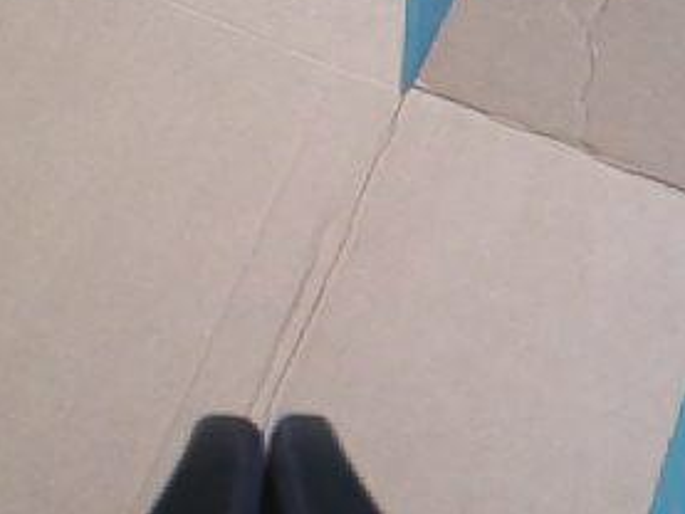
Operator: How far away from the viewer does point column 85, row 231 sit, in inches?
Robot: 13.2 inches
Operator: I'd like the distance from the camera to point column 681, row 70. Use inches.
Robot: 14.4 inches
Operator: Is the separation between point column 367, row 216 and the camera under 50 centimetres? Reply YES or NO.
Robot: YES
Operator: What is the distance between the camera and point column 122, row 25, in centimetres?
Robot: 35.6 centimetres
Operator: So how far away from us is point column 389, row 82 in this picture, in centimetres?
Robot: 35.7 centimetres
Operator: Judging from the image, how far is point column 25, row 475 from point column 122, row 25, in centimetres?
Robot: 13.3 centimetres
